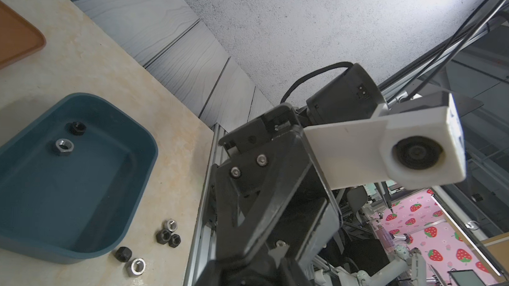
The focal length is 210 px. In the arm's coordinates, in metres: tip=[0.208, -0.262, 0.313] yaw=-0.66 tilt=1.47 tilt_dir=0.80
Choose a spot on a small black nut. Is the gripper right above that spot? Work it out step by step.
Small black nut: pixel (163, 236)
Where the gripper would land: (246, 264)
Error right in the picture ~ 0.091 m (measured parallel to the ground, though from here the point appears left of the landing spot)
Error up in the picture ~ 0.185 m
Picture right, in the arm's axes = (cos(yaw), sin(yaw)) = (cos(-0.66), sin(-0.66)) = (0.790, -0.613)
Picture up, in the arm's axes = (-sin(yaw), cos(yaw)) = (0.613, 0.790)
Move = error right * picture right + error up * picture up = 0.091 * (0.790, -0.613) + 0.185 * (0.613, 0.790) = (0.185, 0.090) m
New position = tip + move = (0.208, -0.262) + (0.185, 0.090) = (0.393, -0.172) m
Distance to move = sqrt(0.185**2 + 0.090**2) = 0.206 m
Lined up (within 0.02 m)? 0.206 >= 0.02, so no
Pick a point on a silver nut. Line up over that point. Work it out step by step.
Silver nut: pixel (136, 267)
Where the gripper would land: (246, 264)
Error right in the picture ~ 0.065 m (measured parallel to the ground, though from here the point appears left of the landing spot)
Error up in the picture ~ 0.122 m
Picture right, in the arm's axes = (cos(yaw), sin(yaw)) = (cos(-0.66), sin(-0.66)) = (0.790, -0.613)
Picture up, in the arm's axes = (-sin(yaw), cos(yaw)) = (0.613, 0.790)
Move = error right * picture right + error up * picture up = 0.065 * (0.790, -0.613) + 0.122 * (0.613, 0.790) = (0.126, 0.057) m
New position = tip + move = (0.208, -0.262) + (0.126, 0.057) = (0.334, -0.205) m
Distance to move = sqrt(0.126**2 + 0.057**2) = 0.138 m
Already lined up (within 0.02 m)? 0.138 >= 0.02, so no
